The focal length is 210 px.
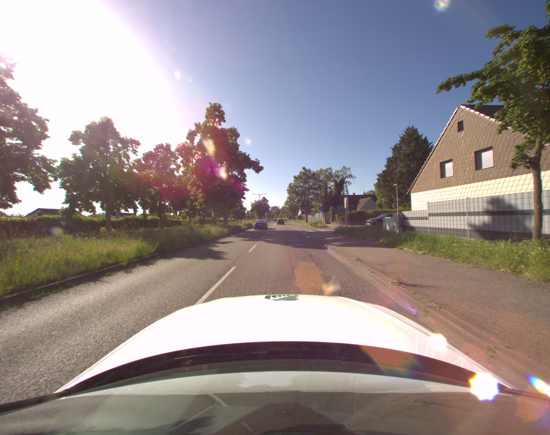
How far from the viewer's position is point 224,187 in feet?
71.7

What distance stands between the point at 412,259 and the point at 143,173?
33039 millimetres

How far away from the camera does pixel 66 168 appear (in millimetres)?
22403

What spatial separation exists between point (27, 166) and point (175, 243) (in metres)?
15.9

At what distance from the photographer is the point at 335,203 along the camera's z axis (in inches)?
1956

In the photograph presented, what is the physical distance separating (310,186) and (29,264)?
125 feet

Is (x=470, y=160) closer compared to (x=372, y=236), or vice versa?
(x=372, y=236)

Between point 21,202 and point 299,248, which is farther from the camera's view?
point 21,202

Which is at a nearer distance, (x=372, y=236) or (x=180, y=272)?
(x=180, y=272)

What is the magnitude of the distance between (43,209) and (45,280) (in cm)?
3566

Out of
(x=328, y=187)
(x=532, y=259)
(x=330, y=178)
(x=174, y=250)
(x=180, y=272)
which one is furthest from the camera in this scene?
(x=328, y=187)

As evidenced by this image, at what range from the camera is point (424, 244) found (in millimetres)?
7029

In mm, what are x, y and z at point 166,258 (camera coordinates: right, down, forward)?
(-4909, 1807, 8998)

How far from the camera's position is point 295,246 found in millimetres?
11442

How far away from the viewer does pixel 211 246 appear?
12.3m

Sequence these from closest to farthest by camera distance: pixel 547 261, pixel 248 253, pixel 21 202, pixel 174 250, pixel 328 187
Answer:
pixel 547 261
pixel 248 253
pixel 174 250
pixel 21 202
pixel 328 187

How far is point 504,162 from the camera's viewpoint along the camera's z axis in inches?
421

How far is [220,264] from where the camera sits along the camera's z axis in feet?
24.2

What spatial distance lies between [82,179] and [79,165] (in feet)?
7.27

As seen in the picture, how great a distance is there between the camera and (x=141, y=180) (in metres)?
27.2

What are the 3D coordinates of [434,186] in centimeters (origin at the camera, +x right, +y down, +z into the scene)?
(1126, -212, 1487)

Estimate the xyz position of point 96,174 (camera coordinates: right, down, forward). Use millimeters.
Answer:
(-21666, -4873, 24461)

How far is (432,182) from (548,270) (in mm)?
13350
